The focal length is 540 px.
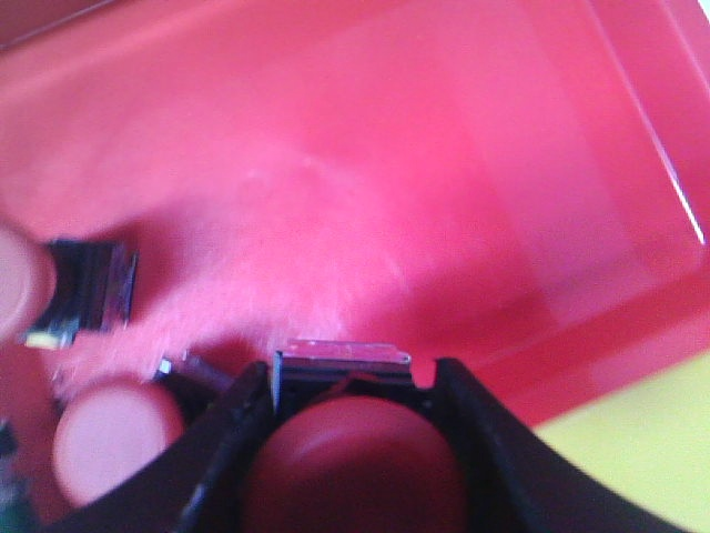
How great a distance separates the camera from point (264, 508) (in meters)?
0.085

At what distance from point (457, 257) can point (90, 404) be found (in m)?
0.154

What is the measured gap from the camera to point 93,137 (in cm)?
25.2

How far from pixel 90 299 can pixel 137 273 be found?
37 mm

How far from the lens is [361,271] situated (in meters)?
0.244

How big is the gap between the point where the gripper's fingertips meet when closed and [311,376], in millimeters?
16

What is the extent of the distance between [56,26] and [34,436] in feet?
0.599

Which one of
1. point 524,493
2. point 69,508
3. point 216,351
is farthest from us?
point 216,351

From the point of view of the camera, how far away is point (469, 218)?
9.64 inches

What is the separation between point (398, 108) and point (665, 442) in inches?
7.28

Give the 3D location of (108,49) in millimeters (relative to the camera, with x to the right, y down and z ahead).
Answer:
(-113, -95, 257)

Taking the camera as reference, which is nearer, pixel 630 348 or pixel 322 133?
pixel 630 348

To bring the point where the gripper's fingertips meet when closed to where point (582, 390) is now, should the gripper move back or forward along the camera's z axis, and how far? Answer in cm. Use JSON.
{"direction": "forward", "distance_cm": 8.9}

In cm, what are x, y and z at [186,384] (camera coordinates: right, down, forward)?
(-6.3, 5.0, 21.1)

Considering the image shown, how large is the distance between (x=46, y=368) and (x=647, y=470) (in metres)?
0.262

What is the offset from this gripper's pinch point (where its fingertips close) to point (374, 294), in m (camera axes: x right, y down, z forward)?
(0.007, -0.014, 0.126)

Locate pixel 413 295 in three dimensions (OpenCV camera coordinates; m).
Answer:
(0.027, 0.019, 0.241)

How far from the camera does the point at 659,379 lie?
23.5 centimetres

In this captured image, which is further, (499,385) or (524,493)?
(499,385)

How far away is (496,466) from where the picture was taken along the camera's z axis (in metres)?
0.076

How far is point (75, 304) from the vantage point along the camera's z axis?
0.203m

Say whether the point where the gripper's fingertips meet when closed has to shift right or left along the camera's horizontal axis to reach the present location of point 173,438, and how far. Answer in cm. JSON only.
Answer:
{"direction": "left", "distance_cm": 5.6}

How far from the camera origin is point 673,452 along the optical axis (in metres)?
0.233

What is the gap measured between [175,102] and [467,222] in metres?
0.144

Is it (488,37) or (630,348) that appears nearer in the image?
(630,348)

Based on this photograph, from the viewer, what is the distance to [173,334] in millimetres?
242

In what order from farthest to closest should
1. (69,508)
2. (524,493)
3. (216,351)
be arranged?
1. (216,351)
2. (69,508)
3. (524,493)
